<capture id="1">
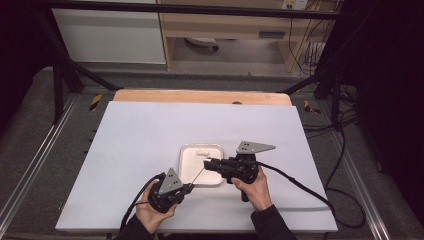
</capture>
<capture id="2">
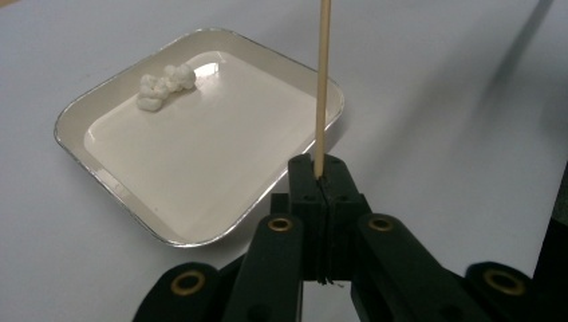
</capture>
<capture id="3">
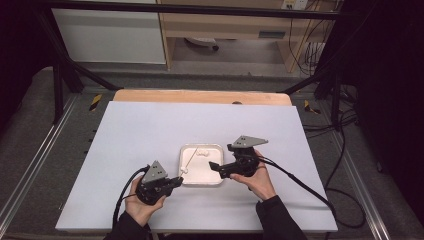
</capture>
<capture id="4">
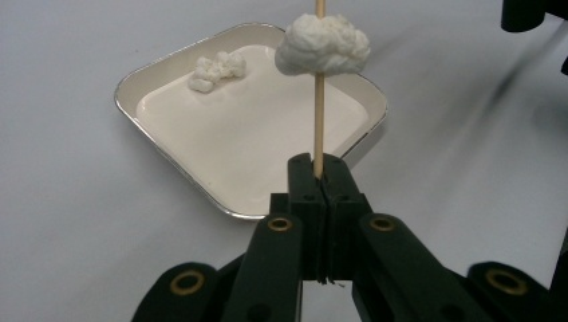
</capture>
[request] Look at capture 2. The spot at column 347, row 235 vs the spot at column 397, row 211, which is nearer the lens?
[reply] the spot at column 347, row 235
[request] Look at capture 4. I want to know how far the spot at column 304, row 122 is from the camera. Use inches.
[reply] about 8.4 inches
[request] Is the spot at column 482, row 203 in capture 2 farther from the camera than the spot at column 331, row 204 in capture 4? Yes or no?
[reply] yes
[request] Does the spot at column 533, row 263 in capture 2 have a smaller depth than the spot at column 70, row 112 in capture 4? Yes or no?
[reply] yes
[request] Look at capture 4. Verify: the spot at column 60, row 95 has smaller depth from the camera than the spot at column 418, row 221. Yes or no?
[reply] no
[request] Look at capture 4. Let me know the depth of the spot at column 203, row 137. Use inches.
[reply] about 7.8 inches
